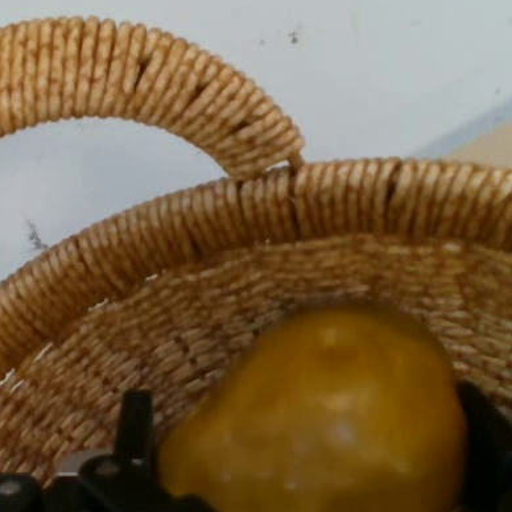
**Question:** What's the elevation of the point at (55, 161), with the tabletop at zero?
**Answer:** 0.0 inches

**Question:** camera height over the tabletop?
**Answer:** 9.8 inches

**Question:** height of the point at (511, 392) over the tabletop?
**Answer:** 1.4 inches

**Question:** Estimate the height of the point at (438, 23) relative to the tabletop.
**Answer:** 0.0 inches

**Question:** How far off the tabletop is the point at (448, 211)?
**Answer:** 3.6 inches

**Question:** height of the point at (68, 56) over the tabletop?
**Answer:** 5.3 inches

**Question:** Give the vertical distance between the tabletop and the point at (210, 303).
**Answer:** 2.4 inches

